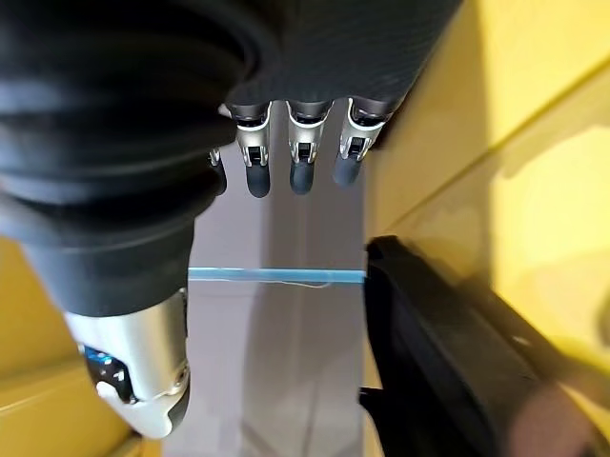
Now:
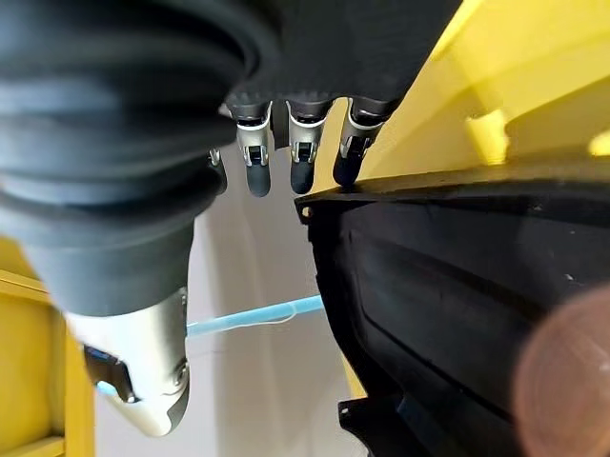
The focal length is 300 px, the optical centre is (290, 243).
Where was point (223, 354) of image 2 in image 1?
[261, 300]
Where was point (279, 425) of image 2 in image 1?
[295, 367]
